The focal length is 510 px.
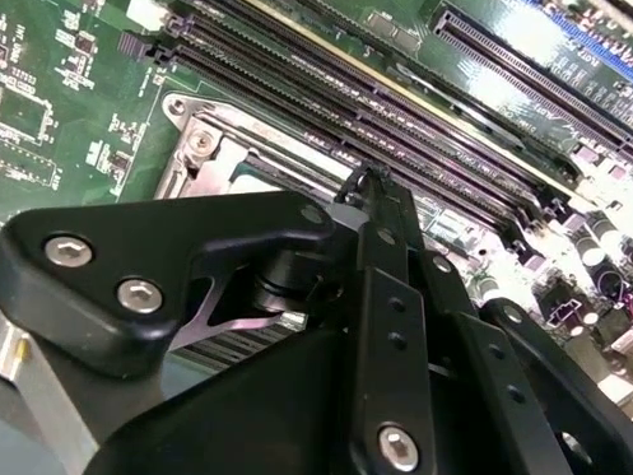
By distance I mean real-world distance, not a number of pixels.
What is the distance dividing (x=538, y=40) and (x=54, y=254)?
147 millimetres

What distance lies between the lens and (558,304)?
0.656 ft

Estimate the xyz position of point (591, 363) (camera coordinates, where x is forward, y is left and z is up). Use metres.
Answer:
(0.207, -0.117, -0.053)

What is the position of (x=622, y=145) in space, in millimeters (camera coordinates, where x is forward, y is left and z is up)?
(160, -101, 30)

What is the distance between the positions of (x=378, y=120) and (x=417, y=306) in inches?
3.42

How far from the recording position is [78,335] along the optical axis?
0.072 meters

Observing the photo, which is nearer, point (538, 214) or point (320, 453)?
point (320, 453)

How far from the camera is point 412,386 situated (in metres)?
0.075

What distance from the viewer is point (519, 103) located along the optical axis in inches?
6.50

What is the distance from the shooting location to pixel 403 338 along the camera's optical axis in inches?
3.37

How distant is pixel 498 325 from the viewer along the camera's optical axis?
0.114 m

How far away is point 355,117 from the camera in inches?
6.54

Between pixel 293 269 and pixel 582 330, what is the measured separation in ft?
0.503

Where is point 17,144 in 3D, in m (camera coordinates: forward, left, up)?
(0.184, 0.107, 0.033)

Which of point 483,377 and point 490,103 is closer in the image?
point 483,377

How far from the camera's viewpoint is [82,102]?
0.571 feet

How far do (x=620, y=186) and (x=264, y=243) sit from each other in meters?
0.147

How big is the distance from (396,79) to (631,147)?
88 mm

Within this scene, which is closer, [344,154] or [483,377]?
[483,377]

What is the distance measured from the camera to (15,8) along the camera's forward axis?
15.8 cm

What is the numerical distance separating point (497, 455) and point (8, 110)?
7.28 inches
